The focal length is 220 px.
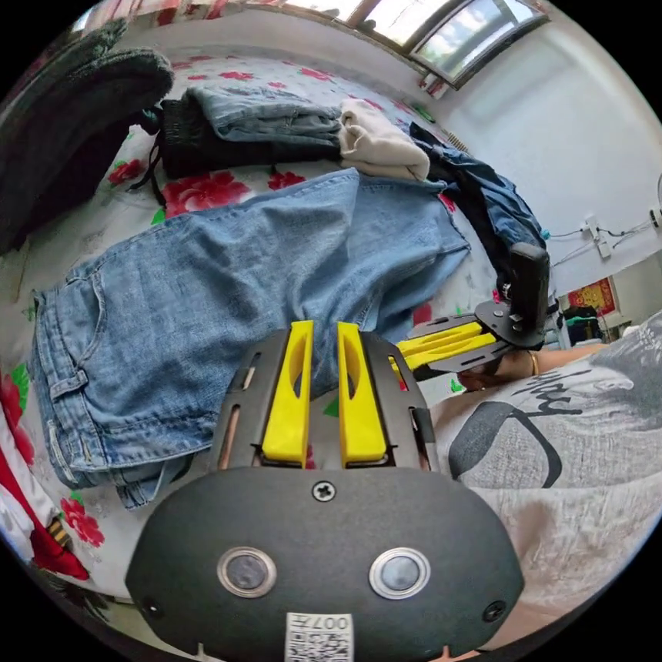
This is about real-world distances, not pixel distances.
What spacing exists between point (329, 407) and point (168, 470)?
0.688 feet

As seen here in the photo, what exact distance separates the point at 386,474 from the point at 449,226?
0.660 meters

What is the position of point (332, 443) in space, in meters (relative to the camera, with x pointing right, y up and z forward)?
(0.003, -0.150, 0.271)

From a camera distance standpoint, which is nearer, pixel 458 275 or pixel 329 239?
pixel 329 239

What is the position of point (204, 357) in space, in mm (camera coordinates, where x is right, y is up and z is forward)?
(-127, -27, 195)

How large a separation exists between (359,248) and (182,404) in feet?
1.113

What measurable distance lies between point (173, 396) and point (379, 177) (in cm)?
56.4

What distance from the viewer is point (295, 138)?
0.987 feet

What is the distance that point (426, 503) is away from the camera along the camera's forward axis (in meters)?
0.044

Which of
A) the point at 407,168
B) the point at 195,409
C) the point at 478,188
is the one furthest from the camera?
the point at 478,188

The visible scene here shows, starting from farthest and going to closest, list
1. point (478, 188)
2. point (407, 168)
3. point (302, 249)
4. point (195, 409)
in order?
point (478, 188)
point (407, 168)
point (302, 249)
point (195, 409)

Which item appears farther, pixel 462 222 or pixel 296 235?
pixel 462 222

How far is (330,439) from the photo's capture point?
27.1cm

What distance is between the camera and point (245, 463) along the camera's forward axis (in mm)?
57

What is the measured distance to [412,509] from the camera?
0.140ft

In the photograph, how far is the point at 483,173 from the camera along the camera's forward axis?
0.572 meters

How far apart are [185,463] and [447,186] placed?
95.9 centimetres

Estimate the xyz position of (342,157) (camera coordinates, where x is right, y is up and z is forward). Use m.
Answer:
(0.027, 0.379, 0.384)

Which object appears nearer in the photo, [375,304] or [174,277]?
[174,277]

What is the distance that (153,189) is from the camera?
23.2cm

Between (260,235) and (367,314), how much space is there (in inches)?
6.88

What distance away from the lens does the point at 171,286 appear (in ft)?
0.662

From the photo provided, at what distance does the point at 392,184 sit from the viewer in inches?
17.28
